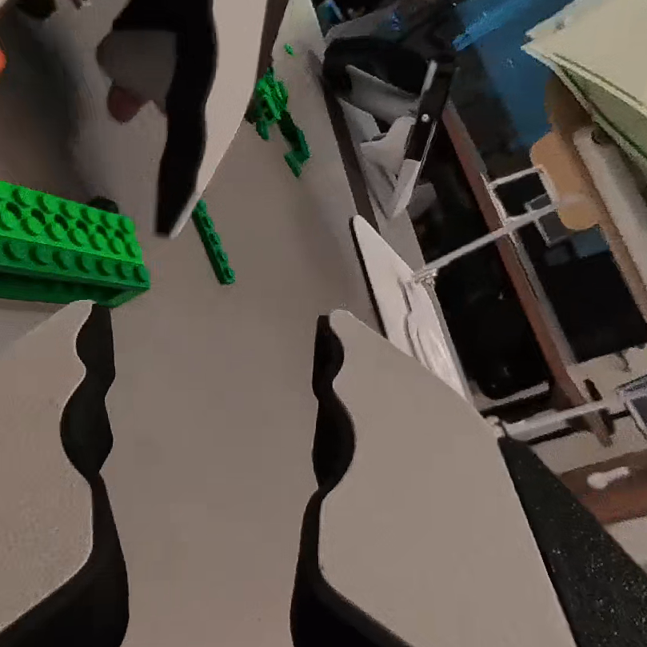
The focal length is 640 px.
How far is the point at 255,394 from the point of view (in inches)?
10.12

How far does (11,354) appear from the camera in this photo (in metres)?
0.100

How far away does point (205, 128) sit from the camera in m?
0.197

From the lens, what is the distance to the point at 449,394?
106mm

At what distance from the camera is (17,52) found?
207 millimetres

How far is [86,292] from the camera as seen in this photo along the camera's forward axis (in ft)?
0.584

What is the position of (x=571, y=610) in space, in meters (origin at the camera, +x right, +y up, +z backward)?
(0.025, -0.031, -0.073)

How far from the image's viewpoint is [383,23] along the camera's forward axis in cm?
375.9

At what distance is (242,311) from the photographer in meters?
0.278

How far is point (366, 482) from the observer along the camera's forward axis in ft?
0.281
